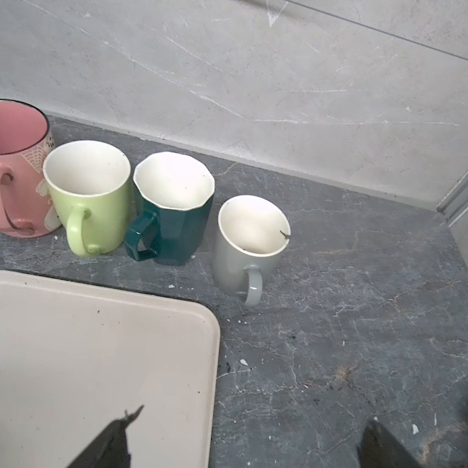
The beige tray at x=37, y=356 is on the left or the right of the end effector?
left
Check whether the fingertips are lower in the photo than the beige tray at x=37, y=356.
yes
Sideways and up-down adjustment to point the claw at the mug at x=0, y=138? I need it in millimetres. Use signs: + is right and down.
[-263, -43]
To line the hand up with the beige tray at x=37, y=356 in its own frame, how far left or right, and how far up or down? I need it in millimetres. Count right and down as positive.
[-210, 133]
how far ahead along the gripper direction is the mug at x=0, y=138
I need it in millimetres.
279
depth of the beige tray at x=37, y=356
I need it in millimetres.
308
